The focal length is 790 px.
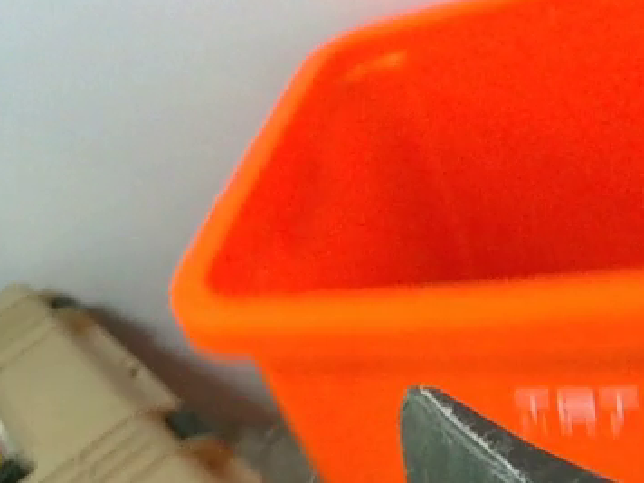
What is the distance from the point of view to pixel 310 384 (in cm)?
34.1

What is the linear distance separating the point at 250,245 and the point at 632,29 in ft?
0.87

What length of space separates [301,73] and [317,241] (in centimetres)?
11.5

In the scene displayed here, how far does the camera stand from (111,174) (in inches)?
26.89

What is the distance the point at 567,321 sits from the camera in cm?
26.8

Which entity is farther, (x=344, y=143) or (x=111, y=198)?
(x=111, y=198)

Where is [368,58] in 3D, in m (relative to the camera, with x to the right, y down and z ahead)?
(0.028, -0.119, 0.536)

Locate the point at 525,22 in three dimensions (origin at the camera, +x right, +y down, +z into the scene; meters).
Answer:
(0.119, -0.130, 0.502)

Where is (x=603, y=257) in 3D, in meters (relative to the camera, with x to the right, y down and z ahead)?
(0.193, 0.013, 0.576)

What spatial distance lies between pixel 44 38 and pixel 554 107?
0.39 m

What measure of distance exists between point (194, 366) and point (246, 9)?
0.38 m

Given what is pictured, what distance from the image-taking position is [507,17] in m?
0.50

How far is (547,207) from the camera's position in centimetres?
56.6

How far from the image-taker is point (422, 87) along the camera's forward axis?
53.9cm

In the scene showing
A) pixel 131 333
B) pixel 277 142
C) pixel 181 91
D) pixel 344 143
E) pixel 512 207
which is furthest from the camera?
pixel 131 333

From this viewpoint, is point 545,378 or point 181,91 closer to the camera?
point 545,378

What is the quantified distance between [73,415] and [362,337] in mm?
343

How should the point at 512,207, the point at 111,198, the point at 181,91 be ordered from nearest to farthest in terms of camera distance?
the point at 512,207 < the point at 181,91 < the point at 111,198

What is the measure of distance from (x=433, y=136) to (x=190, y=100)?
0.20 meters

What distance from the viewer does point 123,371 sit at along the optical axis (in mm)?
619

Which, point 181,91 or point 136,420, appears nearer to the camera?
point 136,420

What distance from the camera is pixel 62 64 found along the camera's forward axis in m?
0.63

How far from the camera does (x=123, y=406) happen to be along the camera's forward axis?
548 millimetres
